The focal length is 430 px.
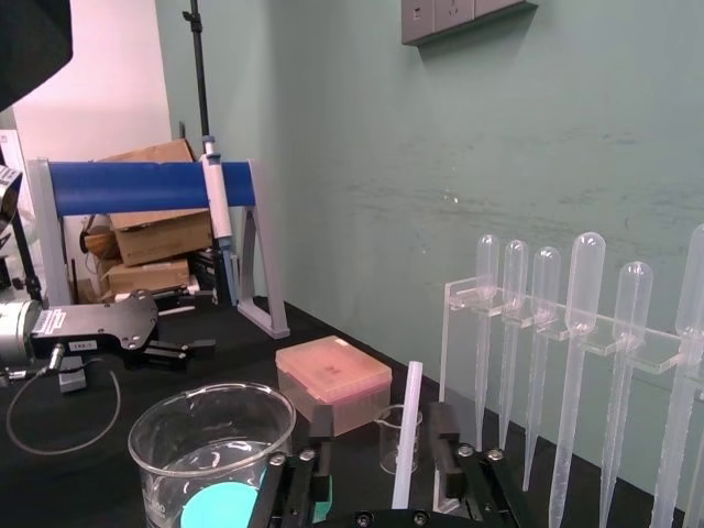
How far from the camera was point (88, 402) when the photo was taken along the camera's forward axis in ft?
1.633

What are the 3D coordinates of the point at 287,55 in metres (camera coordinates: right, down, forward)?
(-0.198, -0.621, 1.240)

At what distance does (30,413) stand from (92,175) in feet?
0.948

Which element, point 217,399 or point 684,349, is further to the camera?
point 217,399

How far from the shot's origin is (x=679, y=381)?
19.6cm

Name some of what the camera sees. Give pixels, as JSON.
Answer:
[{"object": "long thin translucent-white stirring rod", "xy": [410, 422]}]

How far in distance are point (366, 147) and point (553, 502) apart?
0.872 metres

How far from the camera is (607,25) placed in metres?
0.559

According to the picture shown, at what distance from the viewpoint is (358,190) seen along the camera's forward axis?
1066 millimetres

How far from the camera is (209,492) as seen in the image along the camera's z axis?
196 millimetres

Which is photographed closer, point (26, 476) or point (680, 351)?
point (680, 351)

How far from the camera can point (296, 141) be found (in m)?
1.277

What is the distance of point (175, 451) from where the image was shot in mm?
282

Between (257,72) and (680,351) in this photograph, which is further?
(257,72)

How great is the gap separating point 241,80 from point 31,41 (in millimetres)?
639

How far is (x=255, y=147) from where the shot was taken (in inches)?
59.90

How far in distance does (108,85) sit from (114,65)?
112 mm

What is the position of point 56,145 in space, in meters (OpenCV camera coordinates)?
(-1.585, -0.663, 2.269)
